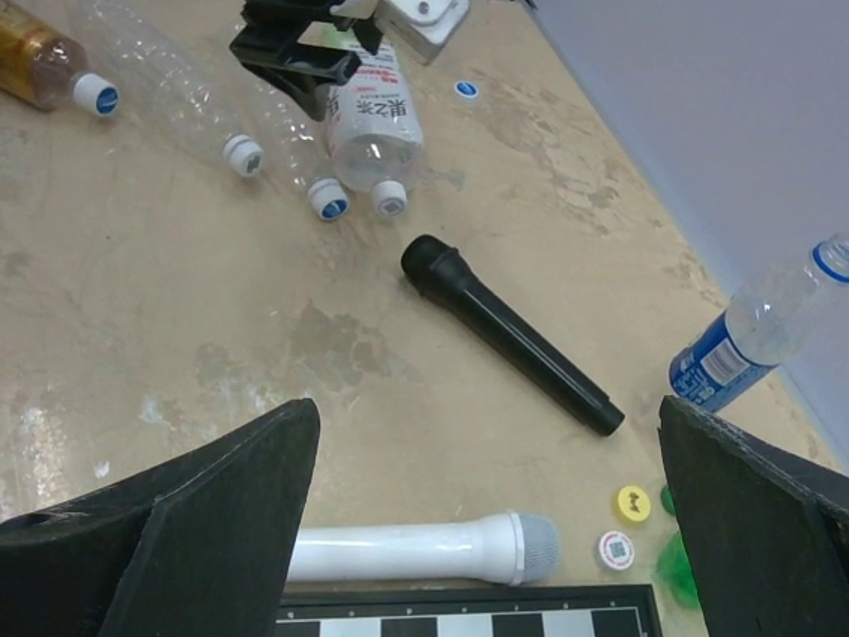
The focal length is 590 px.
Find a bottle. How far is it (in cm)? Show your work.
Position in the image: (770, 317)
Edges: (738, 292), (798, 349)
Size in the image = √((798 − 738)² + (349 − 292)²) = 83 px
Actual size ≈ 5.5 cm
Depth = focal length × actual size ÷ size in the image = 590 × 5.5 ÷ 83 = 39.1 cm
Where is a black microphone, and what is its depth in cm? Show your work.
Position in the image: (432, 265)
Edges: (410, 244), (608, 434)
Size in the image = √((608 − 410)² + (434 − 244)²) = 274 px
Actual size ≈ 23.2 cm
Depth = focal length × actual size ÷ size in the image = 590 × 23.2 ÷ 274 = 50.0 cm
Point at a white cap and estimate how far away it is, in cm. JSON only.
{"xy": [95, 92], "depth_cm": 49.4}
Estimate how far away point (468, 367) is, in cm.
50.1
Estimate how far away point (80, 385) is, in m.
0.40
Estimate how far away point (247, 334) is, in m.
0.46
